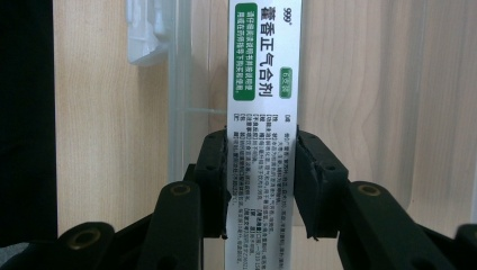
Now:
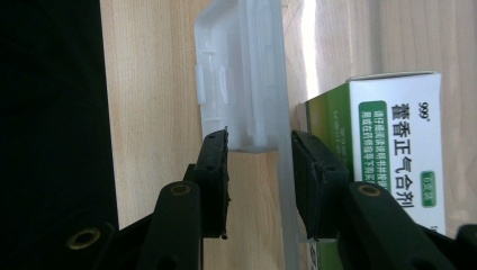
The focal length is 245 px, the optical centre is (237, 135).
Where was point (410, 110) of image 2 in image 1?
[275, 13]
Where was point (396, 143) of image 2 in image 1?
[262, 40]
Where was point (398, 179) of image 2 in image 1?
[262, 71]
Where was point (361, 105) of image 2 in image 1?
[237, 5]
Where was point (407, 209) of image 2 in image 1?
[268, 99]
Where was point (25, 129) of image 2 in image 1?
out of view
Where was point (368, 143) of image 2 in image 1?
[240, 39]
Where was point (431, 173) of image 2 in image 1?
[289, 70]
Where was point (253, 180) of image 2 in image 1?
[182, 118]
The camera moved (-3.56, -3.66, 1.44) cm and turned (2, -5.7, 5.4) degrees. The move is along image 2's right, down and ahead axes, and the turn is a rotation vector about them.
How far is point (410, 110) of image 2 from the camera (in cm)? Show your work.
In image 1: (275, 13)
Lens distortion: small
Without the rotation = (275, 13) rotated by (-2, 5.7, -5.4) degrees = (288, 17)
Shift in x = 288 - 410 = -122 px
Pixels from centre = 288 - 237 = 51 px
Depth = (focal length * move right - pixels from centre * move ahead) / shift = (245 * (-3.56) - 51 * 1.44) / (-122) = (-872.2 - 73.44) / (-122) = -945.64 / (-122) = 7.8 cm
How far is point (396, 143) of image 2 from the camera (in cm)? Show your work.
In image 1: (262, 40)
Lens distortion: small
Without the rotation = (262, 40) rotated by (-2, 5.7, -5.4) degrees = (278, 45)
Shift in x = 278 - 396 = -118 px
Pixels from centre = 278 - 237 = 41 px
Depth = (focal length * move right - pixels from centre * move ahead) / shift = (245 * (-3.56) - 41 * 1.44) / (-118) = (-872.2 - 59.04) / (-118) = -931.24 / (-118) = 7.9 cm
